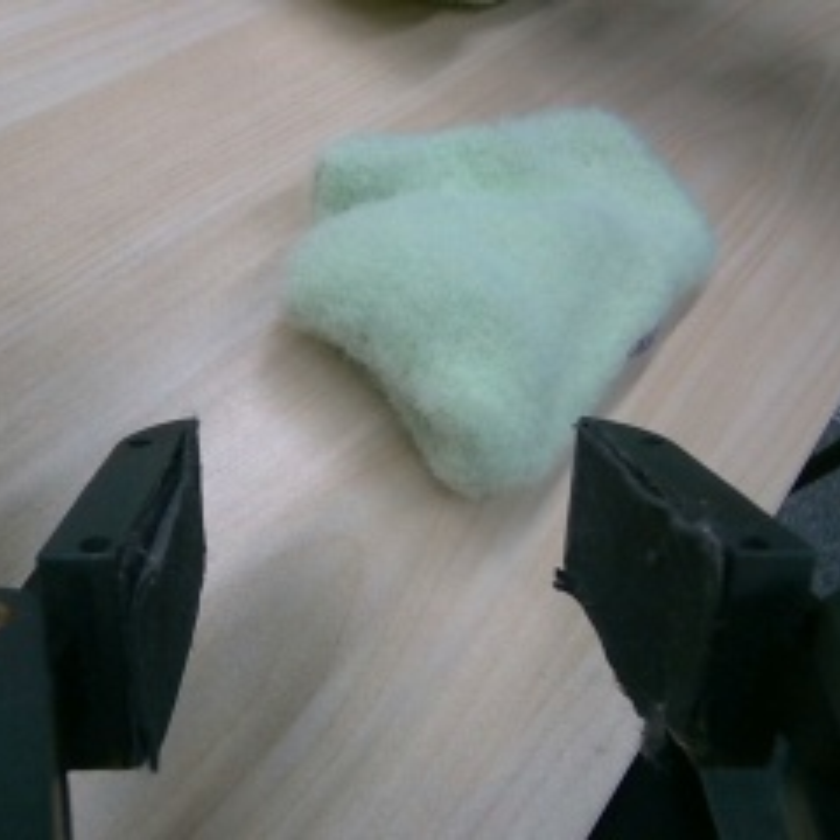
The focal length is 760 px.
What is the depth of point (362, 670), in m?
0.133
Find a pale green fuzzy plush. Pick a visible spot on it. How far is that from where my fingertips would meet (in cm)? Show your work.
Where the fingertips would meet: at (393, 470), depth ≈ 11.4 cm
Pale green fuzzy plush: at (505, 250), depth ≈ 15.3 cm
Ahead = object depth − fingertip depth = 15.3 − 11.4 = 3.9 cm
Right of the fingertips ≈ 2.6 cm
Down from the fingertips ≈ -4.2 cm
Straight-line distance = √(ahead² + right² + down²) = √(3.9² + 2.6² + (-4.2)²) = 6.3 cm
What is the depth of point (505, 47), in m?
0.235
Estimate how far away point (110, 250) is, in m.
0.167
